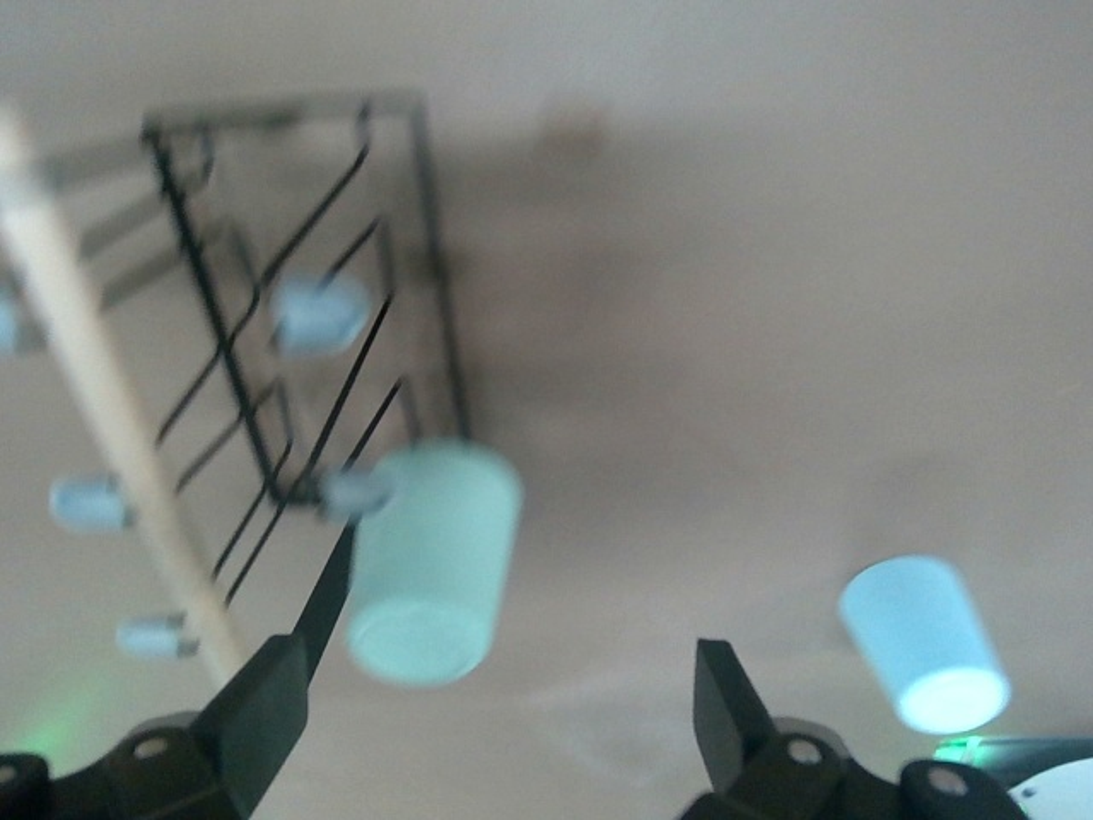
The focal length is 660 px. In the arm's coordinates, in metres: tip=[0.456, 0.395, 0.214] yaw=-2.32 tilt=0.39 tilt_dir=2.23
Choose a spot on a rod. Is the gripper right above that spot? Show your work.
Rod: pixel (40, 240)
Going straight down, the gripper lands at: (552, 329)
Error right in the image ≈ -0.121 m
Error up in the image ≈ 0.091 m
Image right, in the arm's axes = (cos(yaw), sin(yaw)) = (cos(-2.32), sin(-2.32)) = (-0.681, -0.732)
Image up, in the arm's axes = (-sin(yaw), cos(yaw)) = (0.732, -0.681)
Move = error right · image right + error up · image up = -0.121 · (-0.681, -0.732) + 0.091 · (0.732, -0.681) = (0.149, 0.027) m
Goal = tip + move = (0.456, 0.395) + (0.149, 0.027) = (0.605, 0.422) m
Distance to move = √(0.149² + 0.027²) = 0.151 m
Lined up (within 0.02 m)? 0.151 ≥ 0.02, so no
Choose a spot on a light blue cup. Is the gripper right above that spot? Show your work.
Light blue cup: pixel (431, 554)
Going straight down, the gripper lands at: (552, 329)
Error right in the image ≈ -0.043 m
Error up in the image ≈ -0.047 m
Image right, in the arm's axes = (cos(yaw), sin(yaw)) = (cos(-2.32), sin(-2.32)) = (-0.681, -0.732)
Image up, in the arm's axes = (-sin(yaw), cos(yaw)) = (0.732, -0.681)
Move = error right · image right + error up · image up = -0.043 · (-0.681, -0.732) + (-0.047) · (0.732, -0.681) = (-0.005, 0.063) m
Goal = tip + move = (0.456, 0.395) + (-0.005, 0.063) = (0.451, 0.458) m
Distance to move = √((-0.005)² + 0.063²) = 0.063 m
Lined up (within 0.02 m)? 0.063 ≥ 0.02, so no
